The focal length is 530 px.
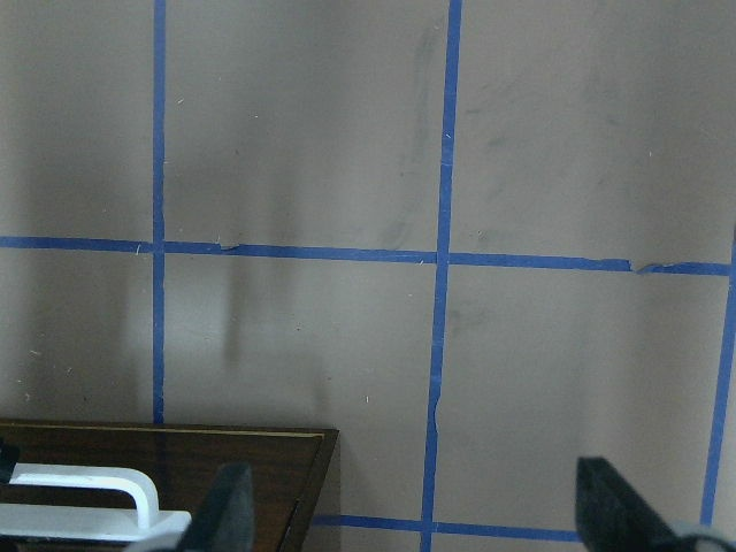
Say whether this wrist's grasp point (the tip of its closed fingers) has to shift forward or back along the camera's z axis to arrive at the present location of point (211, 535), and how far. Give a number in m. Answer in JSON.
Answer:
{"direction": "back", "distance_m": 0.050}

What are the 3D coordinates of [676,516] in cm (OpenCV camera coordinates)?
(26.3, 20.5, 45.5)

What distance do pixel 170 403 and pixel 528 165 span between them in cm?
36.7

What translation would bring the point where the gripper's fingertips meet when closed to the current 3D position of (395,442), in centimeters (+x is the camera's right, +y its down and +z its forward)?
(1.0, 8.5, 30.3)

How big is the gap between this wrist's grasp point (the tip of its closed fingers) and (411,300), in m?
0.29

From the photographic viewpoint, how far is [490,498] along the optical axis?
1.521ft

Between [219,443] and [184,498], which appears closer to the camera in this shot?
[184,498]

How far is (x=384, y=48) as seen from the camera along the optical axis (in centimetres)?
42.7

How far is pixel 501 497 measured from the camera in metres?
0.46

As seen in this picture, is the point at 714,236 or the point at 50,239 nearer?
the point at 714,236

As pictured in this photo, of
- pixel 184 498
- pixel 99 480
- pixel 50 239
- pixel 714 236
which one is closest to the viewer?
pixel 99 480

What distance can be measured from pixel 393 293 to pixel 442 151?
0.12 m

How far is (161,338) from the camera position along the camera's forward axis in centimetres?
46.6

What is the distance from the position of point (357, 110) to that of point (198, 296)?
20.6cm

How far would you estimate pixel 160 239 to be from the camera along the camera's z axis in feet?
1.50

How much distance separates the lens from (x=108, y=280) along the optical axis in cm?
46.4

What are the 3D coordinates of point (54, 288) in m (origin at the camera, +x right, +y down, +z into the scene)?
(-0.276, 0.009, 0.468)

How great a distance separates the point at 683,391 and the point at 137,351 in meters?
0.47

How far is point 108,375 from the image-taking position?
473mm

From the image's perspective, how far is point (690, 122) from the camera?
41.9 cm

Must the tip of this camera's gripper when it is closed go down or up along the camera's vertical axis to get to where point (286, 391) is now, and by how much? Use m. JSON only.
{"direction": "down", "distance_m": 0.041}

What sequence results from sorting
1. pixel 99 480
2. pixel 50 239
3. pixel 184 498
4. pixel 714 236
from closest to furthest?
1. pixel 99 480
2. pixel 184 498
3. pixel 714 236
4. pixel 50 239

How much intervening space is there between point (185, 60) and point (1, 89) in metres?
0.16

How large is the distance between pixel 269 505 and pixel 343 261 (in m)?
0.20

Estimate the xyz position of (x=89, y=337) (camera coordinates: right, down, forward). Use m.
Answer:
(-0.248, 0.053, 0.471)

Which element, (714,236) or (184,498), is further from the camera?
(714,236)

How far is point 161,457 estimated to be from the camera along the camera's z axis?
0.41m
